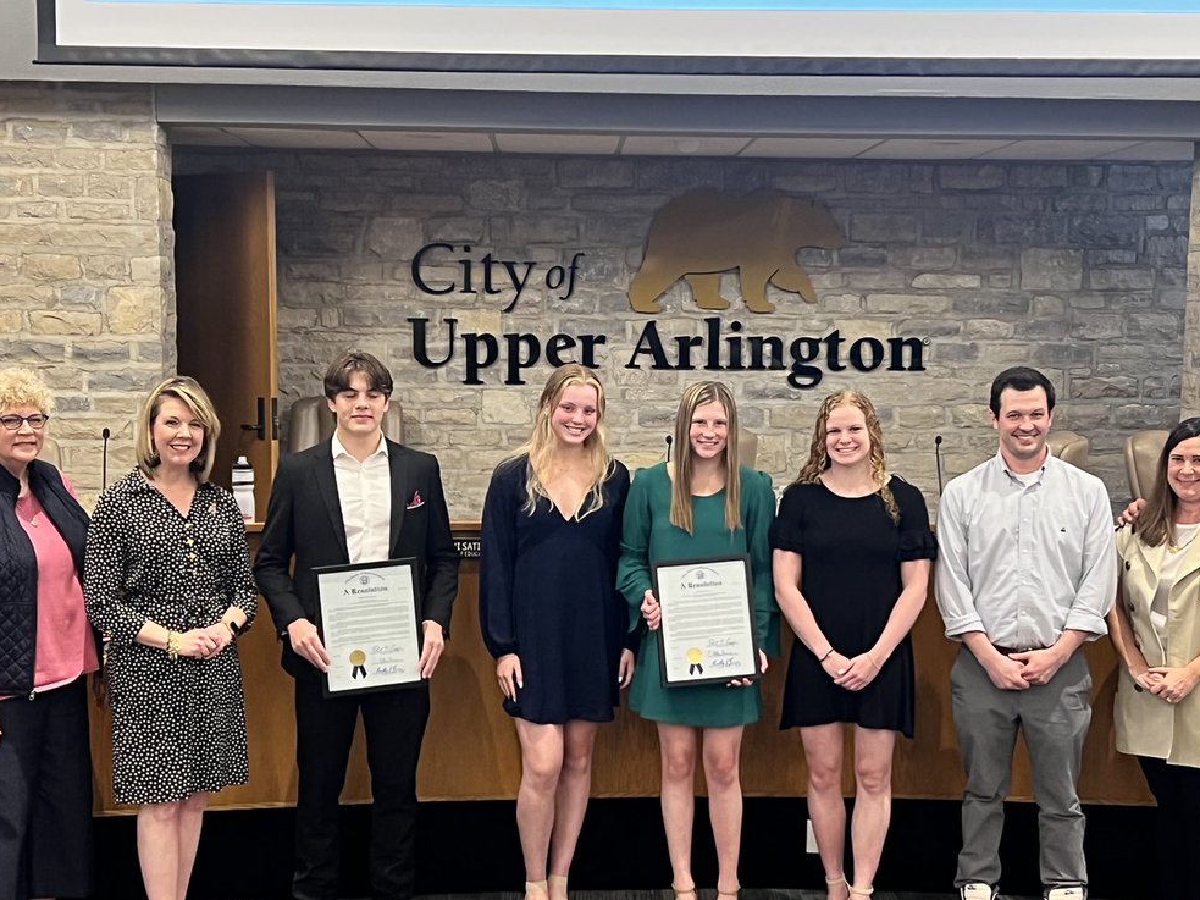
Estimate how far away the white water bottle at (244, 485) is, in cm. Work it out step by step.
Edges: (244, 455), (245, 523)
True size ~ 29.3 cm
Size in the image = sqrt((245 - 244)**2 + (523 - 455)**2) = 68 px
Focal length ~ 1510 px
Distance from the camera = focal length * true size / size in the image = 1510 * 29.3 / 68 = 650.6 cm
